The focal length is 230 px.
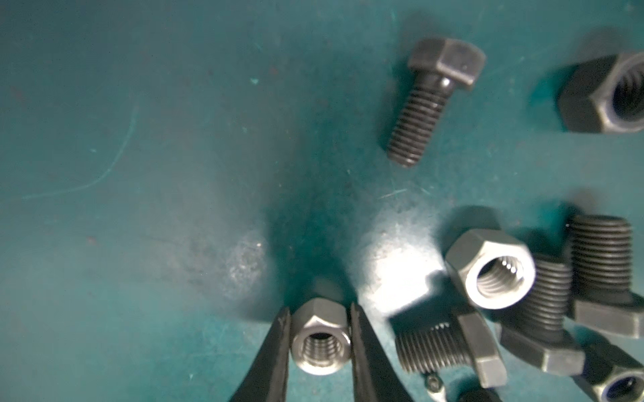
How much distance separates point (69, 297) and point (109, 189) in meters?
0.05

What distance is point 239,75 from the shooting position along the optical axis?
7.3 centimetres

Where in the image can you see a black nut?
[609, 94]

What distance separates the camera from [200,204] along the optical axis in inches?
3.31

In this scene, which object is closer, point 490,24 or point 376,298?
point 490,24

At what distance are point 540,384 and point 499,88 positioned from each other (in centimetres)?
12.6

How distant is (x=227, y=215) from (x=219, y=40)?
0.180 ft

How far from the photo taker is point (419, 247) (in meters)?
0.09

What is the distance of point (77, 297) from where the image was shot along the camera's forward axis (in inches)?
3.76

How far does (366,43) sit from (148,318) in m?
0.13

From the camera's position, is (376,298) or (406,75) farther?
(376,298)

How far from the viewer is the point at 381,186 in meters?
0.08

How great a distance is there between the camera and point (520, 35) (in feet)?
0.23

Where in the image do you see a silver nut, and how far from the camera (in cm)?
[320,342], 9.2 cm

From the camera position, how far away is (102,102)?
76 millimetres

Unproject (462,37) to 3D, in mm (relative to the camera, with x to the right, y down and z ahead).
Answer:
(44, -46, 69)

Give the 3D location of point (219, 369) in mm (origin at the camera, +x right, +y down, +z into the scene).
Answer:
(-46, 76, 104)

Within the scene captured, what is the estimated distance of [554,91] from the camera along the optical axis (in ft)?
0.24
